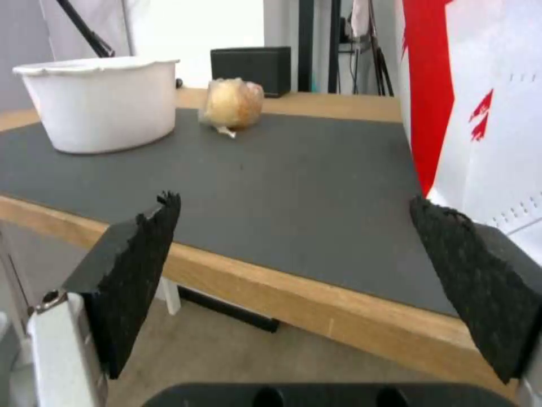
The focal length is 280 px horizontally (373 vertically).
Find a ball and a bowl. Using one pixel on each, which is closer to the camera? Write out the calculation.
Ball: at (232, 104), depth: about 46.7 cm
Bowl: at (102, 104), depth: about 37.6 cm
Depths: 37.6 < 46.7
Closer to the camera: bowl
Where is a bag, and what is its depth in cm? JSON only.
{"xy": [480, 113], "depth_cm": 17.2}
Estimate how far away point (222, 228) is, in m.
0.257
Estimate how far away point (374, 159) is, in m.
0.375
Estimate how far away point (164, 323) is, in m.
1.350
